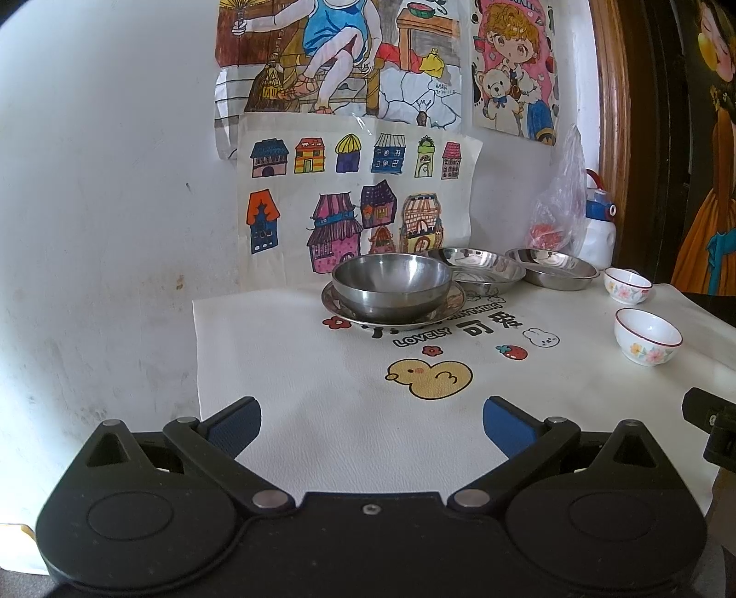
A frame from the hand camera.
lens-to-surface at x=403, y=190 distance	0.482 m.
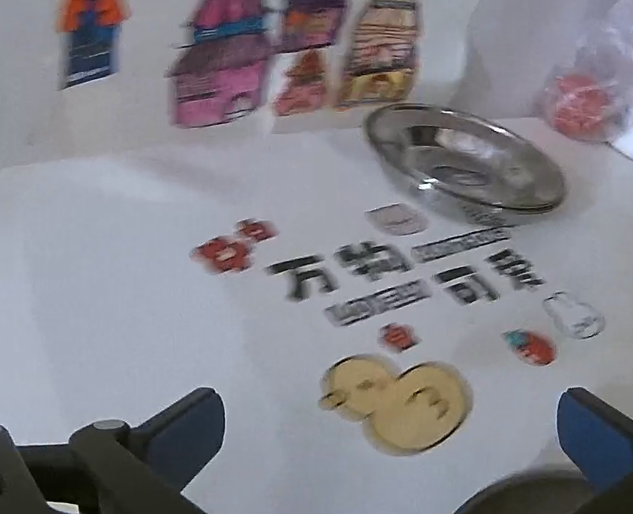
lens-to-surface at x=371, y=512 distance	0.205 m.
